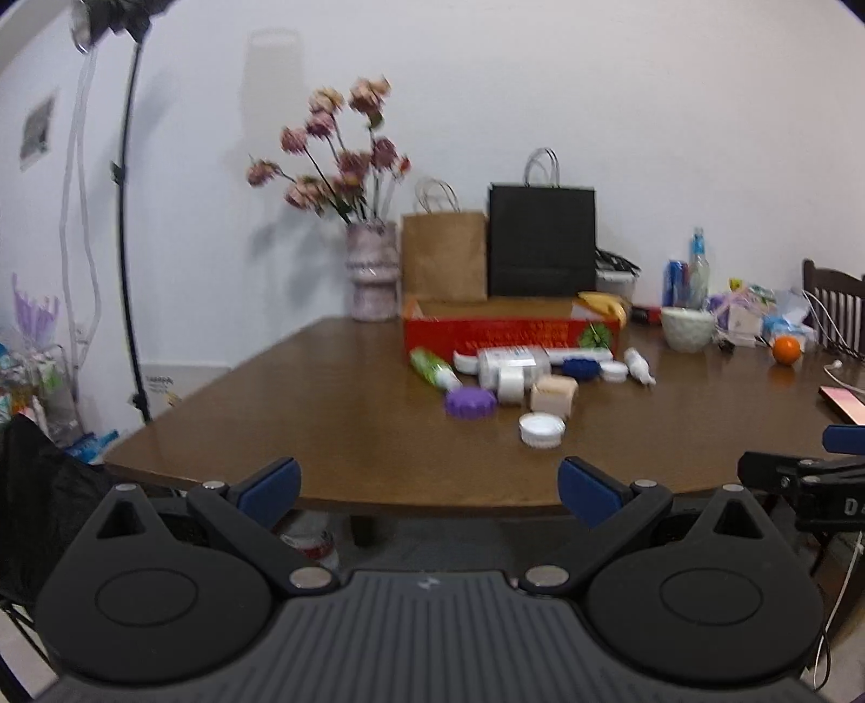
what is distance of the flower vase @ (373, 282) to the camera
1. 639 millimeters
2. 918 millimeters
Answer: 2. 918 millimeters
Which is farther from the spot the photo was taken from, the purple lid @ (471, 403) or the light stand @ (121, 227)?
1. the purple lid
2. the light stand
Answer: 2. the light stand
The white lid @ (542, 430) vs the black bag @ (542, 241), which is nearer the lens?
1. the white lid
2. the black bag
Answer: 1. the white lid
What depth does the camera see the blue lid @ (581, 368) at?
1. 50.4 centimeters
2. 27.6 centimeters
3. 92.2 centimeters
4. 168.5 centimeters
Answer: 1. 50.4 centimeters
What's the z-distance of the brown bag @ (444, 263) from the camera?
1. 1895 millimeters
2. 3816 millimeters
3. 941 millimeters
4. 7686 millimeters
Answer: 3. 941 millimeters
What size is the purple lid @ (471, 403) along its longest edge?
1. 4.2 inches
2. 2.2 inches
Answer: 2. 2.2 inches
